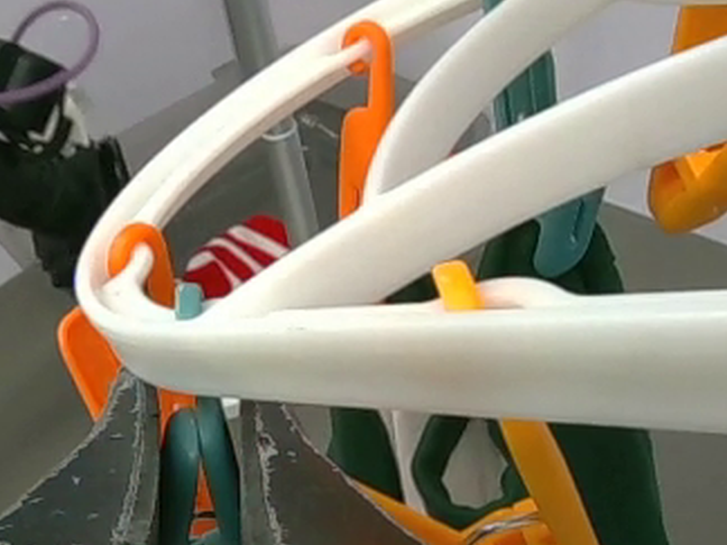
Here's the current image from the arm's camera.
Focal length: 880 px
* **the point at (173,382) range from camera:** 123 millimetres
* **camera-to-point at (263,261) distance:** 846 millimetres
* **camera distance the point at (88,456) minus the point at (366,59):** -95 millimetres
